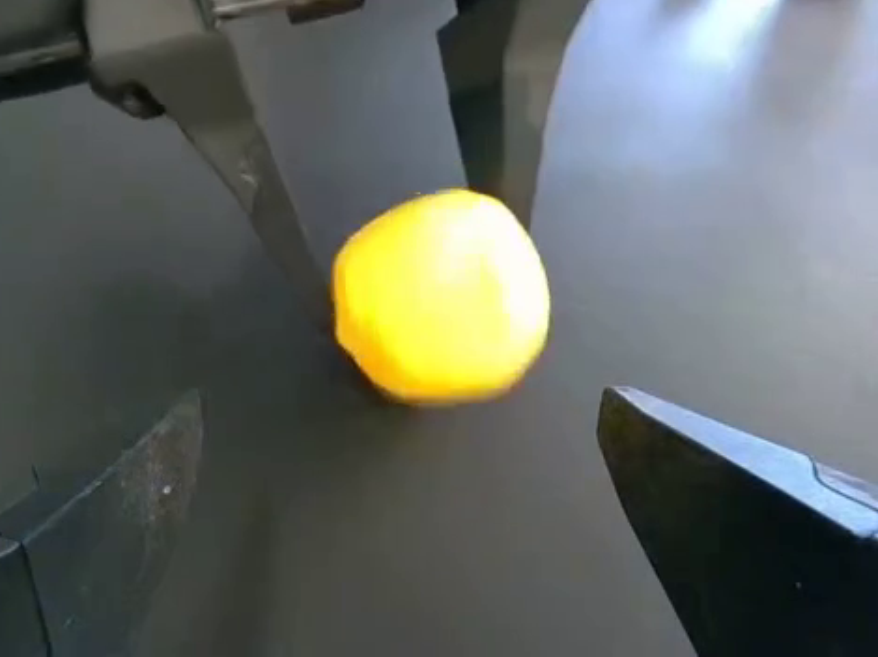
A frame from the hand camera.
What is the remaining forward travel for the fingers to reach the lemon, in centimeters? No need to be exact.
=> 3 centimeters
